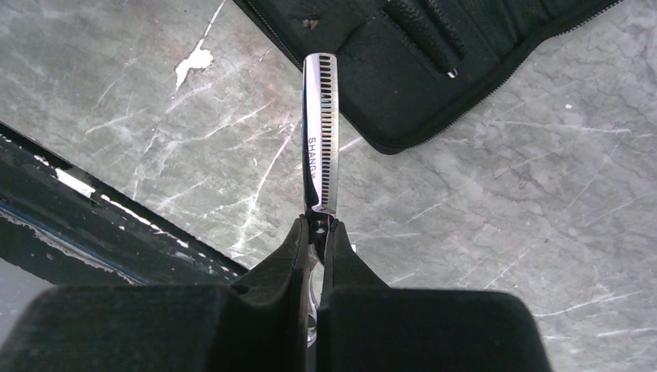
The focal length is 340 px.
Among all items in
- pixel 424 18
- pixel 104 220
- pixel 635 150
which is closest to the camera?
pixel 424 18

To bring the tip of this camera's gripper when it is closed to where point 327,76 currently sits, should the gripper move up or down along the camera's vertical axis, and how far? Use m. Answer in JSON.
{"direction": "up", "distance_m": 0.056}

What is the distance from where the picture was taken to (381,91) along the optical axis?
210 mm

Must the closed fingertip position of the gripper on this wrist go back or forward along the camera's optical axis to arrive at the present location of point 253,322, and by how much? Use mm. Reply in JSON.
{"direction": "back", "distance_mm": 104}

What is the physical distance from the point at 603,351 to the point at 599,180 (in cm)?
18.7

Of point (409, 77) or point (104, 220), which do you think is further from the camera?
point (104, 220)

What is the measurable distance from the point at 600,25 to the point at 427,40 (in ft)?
0.338

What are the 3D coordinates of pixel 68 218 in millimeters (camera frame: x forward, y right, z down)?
(274, -219, 28)

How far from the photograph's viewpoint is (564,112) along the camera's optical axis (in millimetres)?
218

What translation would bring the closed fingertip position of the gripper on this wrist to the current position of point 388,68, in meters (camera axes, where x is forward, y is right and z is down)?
(0.054, 0.038, -0.089)

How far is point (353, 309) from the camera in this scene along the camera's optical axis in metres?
0.032

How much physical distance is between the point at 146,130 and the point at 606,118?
1.027 ft

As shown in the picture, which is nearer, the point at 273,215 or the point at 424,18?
the point at 424,18

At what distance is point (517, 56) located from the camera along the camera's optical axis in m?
0.194

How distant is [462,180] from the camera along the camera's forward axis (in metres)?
0.243

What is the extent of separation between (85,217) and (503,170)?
12.90 inches

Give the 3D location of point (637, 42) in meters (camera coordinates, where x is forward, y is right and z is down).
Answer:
(0.198, 0.180, -0.085)

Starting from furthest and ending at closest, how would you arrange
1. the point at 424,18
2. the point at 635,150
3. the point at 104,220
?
1. the point at 104,220
2. the point at 635,150
3. the point at 424,18

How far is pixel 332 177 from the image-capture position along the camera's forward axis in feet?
0.444

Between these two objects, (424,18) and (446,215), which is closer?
(424,18)

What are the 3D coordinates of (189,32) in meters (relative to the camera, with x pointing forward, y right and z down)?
(0.208, -0.090, -0.094)

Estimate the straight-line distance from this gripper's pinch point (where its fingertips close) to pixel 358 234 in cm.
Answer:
12.3

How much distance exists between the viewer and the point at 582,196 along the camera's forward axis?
0.244m

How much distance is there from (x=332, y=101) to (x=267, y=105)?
0.116 m

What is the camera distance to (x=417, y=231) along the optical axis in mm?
264

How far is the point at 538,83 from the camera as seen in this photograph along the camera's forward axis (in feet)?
0.692
